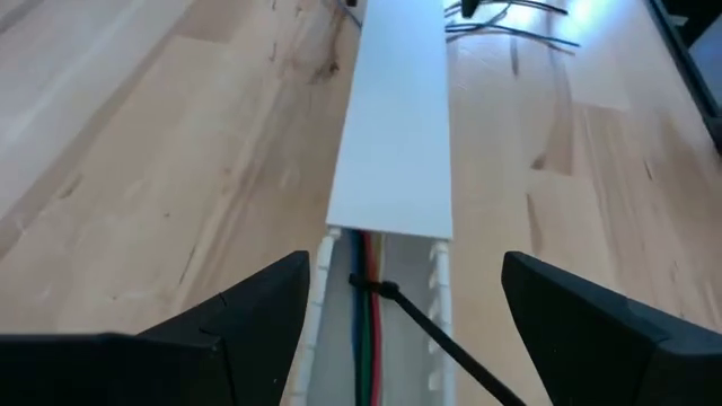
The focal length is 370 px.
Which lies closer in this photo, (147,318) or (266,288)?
(266,288)

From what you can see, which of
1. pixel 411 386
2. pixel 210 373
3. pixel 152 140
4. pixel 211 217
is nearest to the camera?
pixel 210 373

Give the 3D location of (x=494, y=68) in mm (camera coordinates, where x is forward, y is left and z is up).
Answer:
(288, -103, 110)

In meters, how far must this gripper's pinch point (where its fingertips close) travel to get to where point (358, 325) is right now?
0.072

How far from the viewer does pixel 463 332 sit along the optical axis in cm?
17.3

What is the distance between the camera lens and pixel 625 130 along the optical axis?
0.259m

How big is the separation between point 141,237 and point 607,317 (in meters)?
0.200

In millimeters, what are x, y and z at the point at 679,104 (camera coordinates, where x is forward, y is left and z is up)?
(280, -244, 79)

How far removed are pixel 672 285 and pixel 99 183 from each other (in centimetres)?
32.0

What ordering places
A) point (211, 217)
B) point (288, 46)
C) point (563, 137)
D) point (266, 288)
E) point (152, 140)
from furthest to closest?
point (288, 46) → point (563, 137) → point (152, 140) → point (211, 217) → point (266, 288)

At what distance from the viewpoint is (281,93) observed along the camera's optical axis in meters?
0.254

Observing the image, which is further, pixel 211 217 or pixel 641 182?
pixel 641 182

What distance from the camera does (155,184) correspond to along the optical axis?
20.6 centimetres

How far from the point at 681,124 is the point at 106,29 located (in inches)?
17.32

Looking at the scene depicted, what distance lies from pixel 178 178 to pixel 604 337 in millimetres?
212

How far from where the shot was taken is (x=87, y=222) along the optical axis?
0.189m

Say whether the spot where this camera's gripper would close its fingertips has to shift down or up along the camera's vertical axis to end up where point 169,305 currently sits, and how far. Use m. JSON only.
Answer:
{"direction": "down", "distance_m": 0.027}

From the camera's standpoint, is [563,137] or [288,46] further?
[288,46]

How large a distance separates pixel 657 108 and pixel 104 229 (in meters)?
0.378

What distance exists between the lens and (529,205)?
21.6 cm

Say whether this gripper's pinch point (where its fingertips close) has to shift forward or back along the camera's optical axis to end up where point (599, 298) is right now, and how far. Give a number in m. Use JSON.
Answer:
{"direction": "back", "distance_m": 0.037}

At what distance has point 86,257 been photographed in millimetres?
179

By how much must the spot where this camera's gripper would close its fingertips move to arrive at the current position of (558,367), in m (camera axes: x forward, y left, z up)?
(-0.038, -0.028, -0.013)

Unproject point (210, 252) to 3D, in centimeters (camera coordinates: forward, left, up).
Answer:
(18.6, 7.9, -2.3)

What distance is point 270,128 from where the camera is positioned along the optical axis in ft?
0.774

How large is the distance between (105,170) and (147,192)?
0.031 m

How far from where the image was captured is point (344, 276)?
7.16 inches
